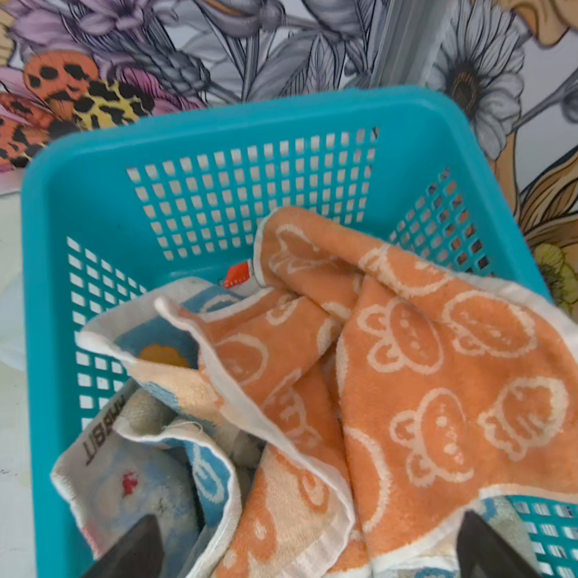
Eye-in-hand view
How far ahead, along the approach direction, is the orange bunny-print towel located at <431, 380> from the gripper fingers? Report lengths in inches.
4.4

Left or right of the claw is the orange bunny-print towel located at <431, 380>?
right

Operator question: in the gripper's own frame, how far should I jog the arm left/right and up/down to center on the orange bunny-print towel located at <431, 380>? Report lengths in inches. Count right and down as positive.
2.9, 1.2

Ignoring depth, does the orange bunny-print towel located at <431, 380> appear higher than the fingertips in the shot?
yes

